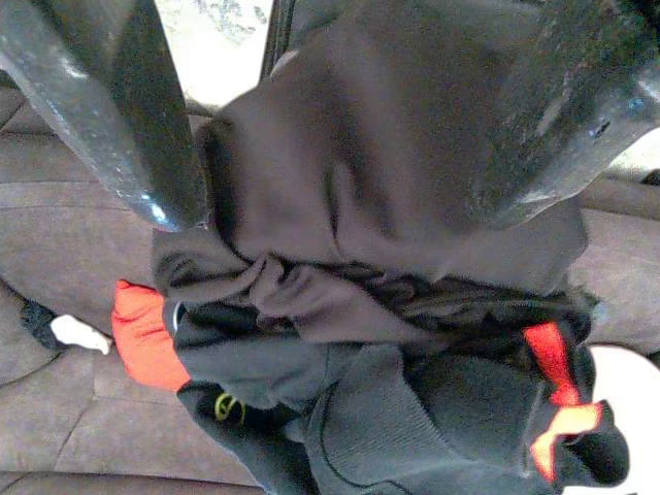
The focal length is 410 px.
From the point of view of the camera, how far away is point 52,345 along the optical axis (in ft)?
3.042

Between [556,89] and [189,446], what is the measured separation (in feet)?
3.575

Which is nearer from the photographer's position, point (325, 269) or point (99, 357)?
point (325, 269)

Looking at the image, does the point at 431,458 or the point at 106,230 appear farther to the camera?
the point at 106,230

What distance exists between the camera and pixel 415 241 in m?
0.138

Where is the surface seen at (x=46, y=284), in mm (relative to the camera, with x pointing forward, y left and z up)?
(780, 531, -55)

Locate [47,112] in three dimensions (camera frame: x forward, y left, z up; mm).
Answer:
(60, 41, 20)

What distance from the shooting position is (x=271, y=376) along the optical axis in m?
0.184

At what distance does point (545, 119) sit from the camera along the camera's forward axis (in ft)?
0.226

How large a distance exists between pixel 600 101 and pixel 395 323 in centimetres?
10.6

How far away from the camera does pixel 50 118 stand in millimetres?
61

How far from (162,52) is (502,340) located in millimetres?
150

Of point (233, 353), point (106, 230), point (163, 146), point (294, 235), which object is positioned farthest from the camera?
point (106, 230)

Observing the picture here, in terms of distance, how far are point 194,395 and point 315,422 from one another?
0.293ft

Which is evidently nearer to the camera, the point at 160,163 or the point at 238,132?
the point at 160,163

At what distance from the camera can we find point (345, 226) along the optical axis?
0.140 meters

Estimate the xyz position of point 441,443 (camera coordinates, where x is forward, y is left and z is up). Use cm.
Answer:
(14.0, -3.8, -6.4)

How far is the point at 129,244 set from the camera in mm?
702

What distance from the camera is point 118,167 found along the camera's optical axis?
68 millimetres

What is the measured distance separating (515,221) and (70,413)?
3.903 ft

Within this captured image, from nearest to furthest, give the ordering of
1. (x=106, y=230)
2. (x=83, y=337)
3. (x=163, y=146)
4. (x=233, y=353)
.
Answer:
(x=163, y=146) → (x=233, y=353) → (x=106, y=230) → (x=83, y=337)

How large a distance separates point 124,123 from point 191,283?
11.0cm

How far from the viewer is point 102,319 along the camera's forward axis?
834 mm
